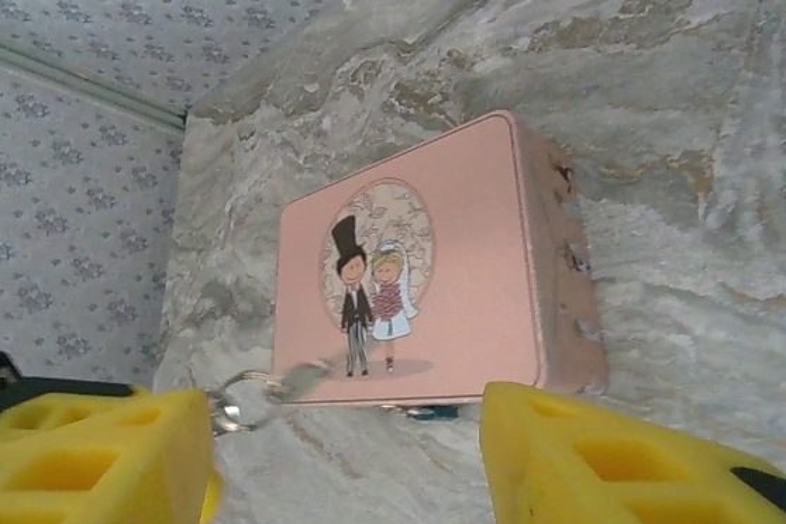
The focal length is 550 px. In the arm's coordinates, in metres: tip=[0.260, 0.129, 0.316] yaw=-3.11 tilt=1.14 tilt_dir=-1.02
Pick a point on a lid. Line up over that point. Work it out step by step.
Lid: pixel (373, 288)
Where the gripper would land: (785, 447)
Offset right in the image ~ -0.195 m
Offset up in the image ~ 0.113 m
Image right, in the arm's axes = (cos(yaw), sin(yaw)) = (cos(-3.11), sin(-3.11)) = (-1.000, -0.032)
Image up, in the arm's axes = (-sin(yaw), cos(yaw)) = (0.032, -1.000)
Move = offset right * image right + offset up * image up = -0.195 * (-1.000, -0.032) + 0.113 * (0.032, -1.000) = (0.199, -0.107) m
Goal = tip + move = (0.260, 0.129) + (0.199, -0.107) = (0.459, 0.022) m
Distance to move = sqrt(0.199**2 + (-0.107)**2) = 0.226 m
Lined up before the move (within 0.02 m)? 0.226 >= 0.02, so no
